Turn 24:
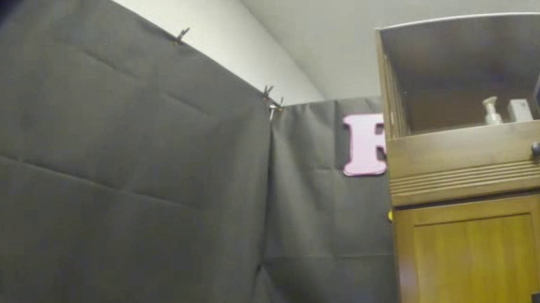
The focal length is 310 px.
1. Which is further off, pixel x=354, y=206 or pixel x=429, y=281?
pixel x=354, y=206
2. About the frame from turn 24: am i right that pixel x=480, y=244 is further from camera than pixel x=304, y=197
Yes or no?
no
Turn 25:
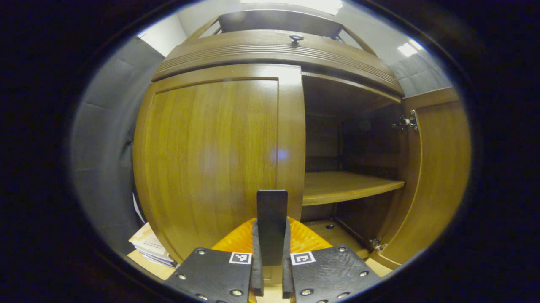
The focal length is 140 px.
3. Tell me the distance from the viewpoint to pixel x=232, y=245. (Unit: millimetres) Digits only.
72
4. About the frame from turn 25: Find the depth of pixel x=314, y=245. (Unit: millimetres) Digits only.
69
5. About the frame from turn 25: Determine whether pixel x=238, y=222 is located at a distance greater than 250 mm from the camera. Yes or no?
no
